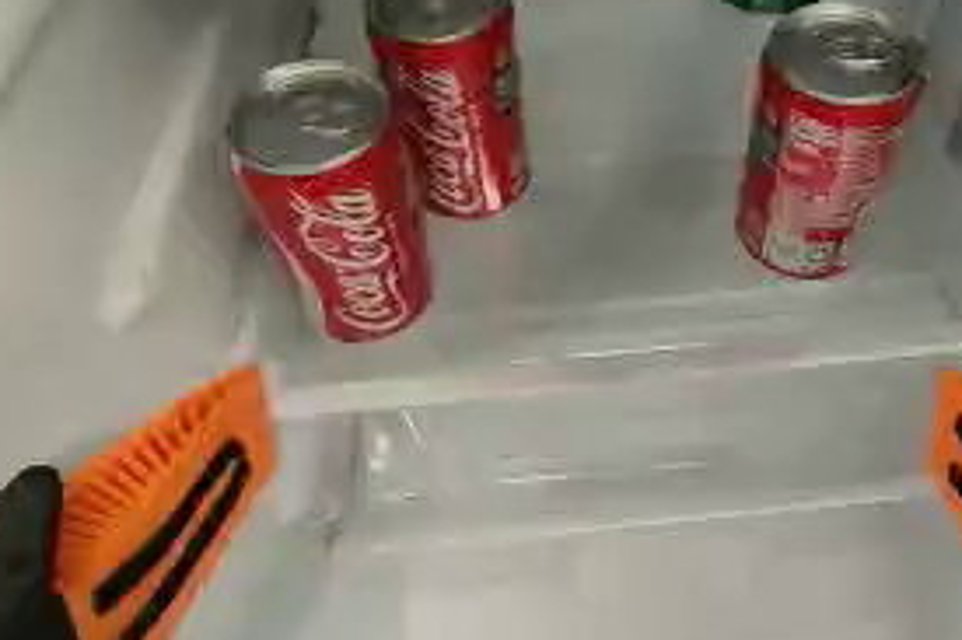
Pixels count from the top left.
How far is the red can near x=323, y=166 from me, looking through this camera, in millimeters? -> 266
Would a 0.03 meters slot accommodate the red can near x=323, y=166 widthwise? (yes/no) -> no
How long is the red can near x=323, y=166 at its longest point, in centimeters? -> 11.2
